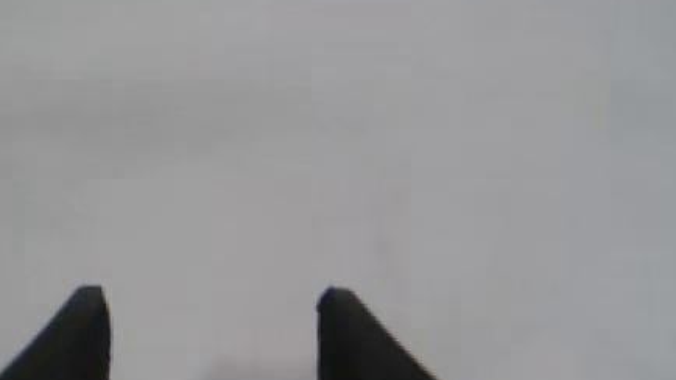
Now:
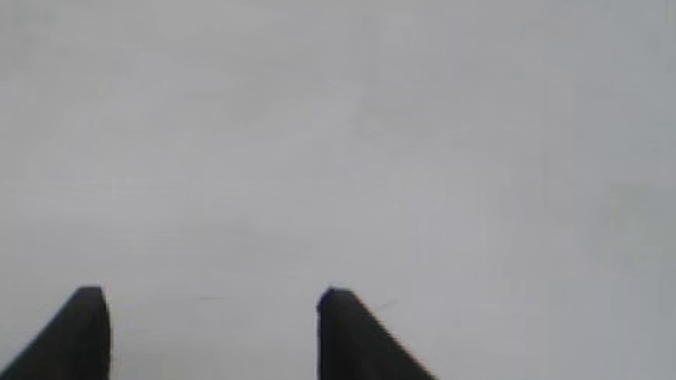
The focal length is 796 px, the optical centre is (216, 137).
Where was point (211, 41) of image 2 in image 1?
[176, 310]
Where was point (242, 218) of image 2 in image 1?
out of view
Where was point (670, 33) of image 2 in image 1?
out of view
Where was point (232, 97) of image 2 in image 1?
out of view
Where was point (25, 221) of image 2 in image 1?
out of view
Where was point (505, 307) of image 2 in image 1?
out of view
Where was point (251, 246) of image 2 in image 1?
out of view
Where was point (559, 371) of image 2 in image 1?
out of view
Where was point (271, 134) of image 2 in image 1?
out of view
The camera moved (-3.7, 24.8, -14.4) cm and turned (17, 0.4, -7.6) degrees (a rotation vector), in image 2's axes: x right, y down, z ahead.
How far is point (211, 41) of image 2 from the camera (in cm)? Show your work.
Same point in image 1: (176, 310)
Lens distortion: small
Corrected for the turn = (176, 310) rotated by (-17, -0.4, 7.6) degrees = (123, 574)
Disparity in y = 574 - 41 = 533 px
Pixels from centre = 574 - 137 = 437 px
Depth = (focal length × move down - pixels from centre × move ahead) / disparity = (796 × 24.8 - 437 × (-14.4)) / 533 = (19740.8 - (-6292.8)) / 533 = 26033.6 / 533 = 48.8 cm
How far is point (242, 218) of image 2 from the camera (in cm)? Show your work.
Same point in image 1: out of view, so can't triangulate
Depth by eye ≈ 39.9 cm
